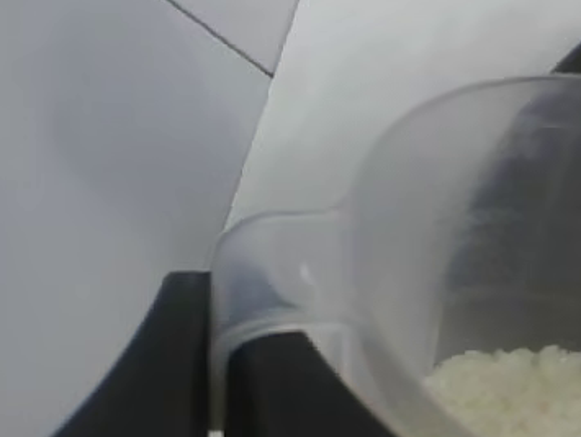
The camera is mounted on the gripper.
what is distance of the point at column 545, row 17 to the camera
The point at column 545, row 17 sits about 37.2 centimeters away.
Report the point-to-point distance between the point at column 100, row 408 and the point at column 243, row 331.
About 2.2 centimeters, straight-line.
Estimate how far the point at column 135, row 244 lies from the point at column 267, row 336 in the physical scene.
Best guess: 33.5 centimeters.
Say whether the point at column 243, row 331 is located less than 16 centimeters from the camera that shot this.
Yes.
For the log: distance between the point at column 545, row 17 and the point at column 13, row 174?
About 24.3 centimeters apart.
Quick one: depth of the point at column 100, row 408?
8.5 centimeters.
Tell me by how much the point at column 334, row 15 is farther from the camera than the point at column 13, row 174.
by 11.1 centimeters
